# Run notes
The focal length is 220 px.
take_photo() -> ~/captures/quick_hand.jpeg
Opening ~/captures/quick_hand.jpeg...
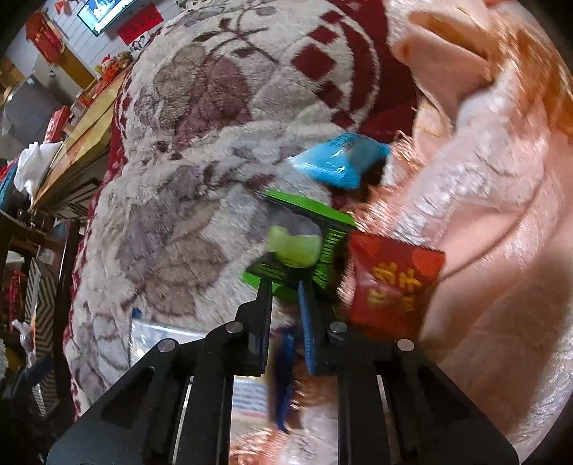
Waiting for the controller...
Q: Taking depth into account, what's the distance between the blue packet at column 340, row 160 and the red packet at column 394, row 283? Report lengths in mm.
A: 77
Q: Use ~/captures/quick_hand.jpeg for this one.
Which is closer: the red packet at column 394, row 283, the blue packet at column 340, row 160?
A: red packet
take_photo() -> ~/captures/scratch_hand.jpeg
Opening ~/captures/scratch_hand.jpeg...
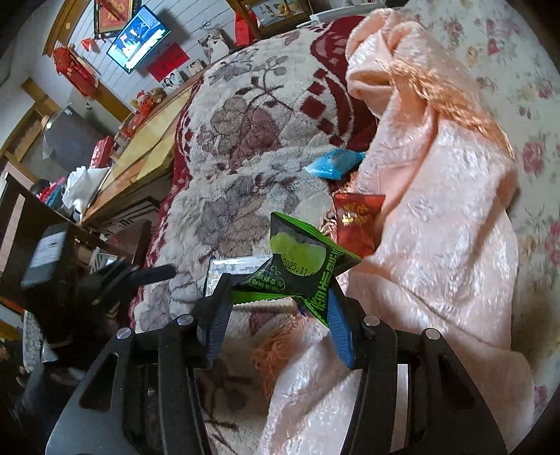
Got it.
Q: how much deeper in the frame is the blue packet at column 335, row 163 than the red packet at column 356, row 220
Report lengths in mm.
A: 46
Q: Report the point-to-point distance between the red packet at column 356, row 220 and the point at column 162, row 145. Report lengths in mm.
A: 655
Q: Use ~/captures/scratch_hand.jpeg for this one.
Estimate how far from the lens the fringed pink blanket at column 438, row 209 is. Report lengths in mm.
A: 108
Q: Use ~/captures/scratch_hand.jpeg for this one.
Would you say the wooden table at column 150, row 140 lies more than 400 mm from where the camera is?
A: yes
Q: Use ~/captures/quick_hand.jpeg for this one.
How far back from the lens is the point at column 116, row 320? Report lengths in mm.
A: 147
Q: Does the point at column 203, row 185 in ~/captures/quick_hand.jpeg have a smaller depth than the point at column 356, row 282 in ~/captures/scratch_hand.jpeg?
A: no
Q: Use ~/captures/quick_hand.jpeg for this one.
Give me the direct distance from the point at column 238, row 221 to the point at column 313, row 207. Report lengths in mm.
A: 59
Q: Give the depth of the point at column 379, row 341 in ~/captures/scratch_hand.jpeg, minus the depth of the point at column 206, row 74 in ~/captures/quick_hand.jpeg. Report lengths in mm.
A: -111
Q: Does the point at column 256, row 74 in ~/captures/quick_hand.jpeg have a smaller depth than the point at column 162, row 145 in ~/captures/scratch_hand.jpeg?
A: yes
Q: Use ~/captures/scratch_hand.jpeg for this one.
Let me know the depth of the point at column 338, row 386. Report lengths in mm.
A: 117
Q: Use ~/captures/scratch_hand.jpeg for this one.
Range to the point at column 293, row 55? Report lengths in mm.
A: 285
